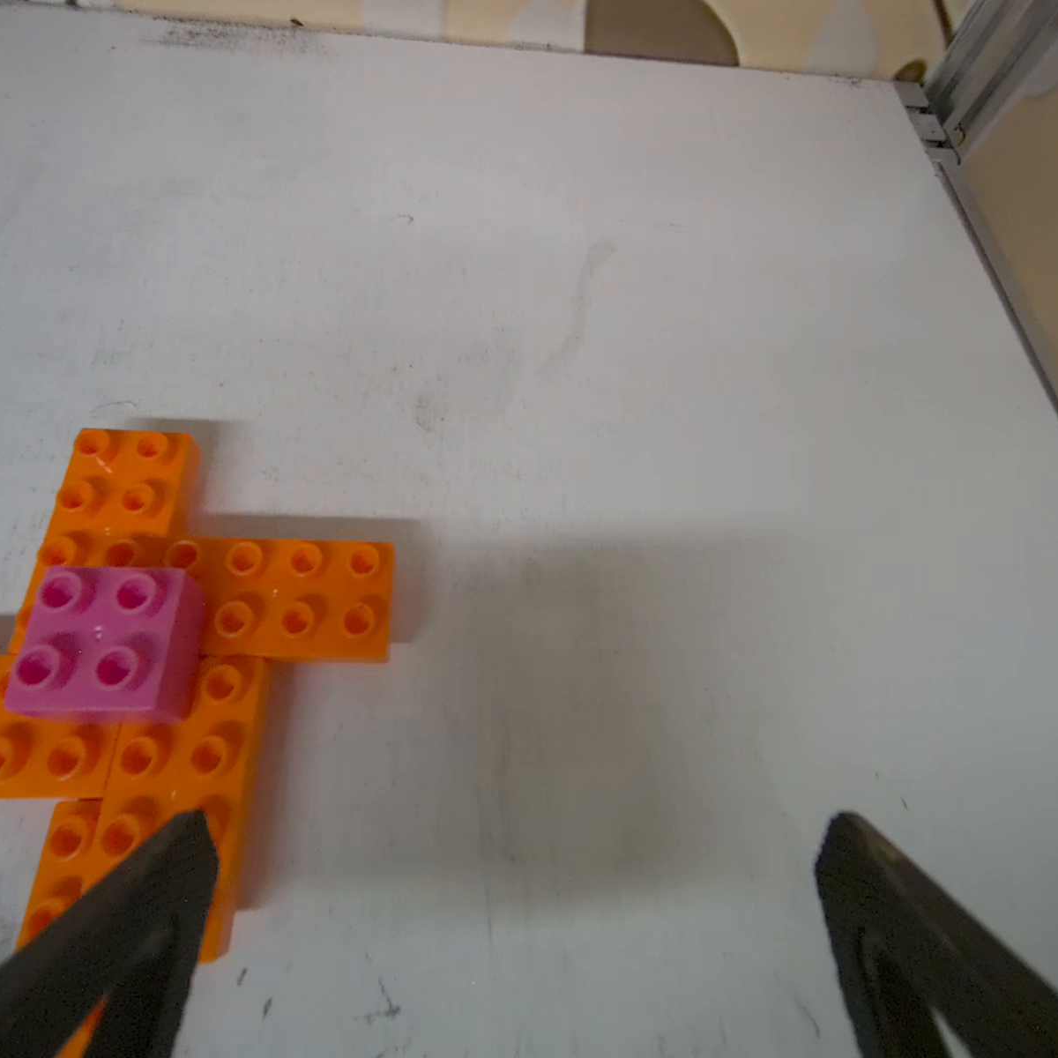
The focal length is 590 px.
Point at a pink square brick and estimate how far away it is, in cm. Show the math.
Location: (108, 659)
Edges: (102, 717), (109, 568)
Apparent size = sqrt((109 - 102)^2 + (717 - 568)^2) = 149 px
True size: about 3.5 cm
Depth = focal length * true size / apparent size = 590 * 3.5 / 149 = 13.9 cm
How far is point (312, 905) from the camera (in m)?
0.16
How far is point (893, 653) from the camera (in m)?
0.21
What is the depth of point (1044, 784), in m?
0.20
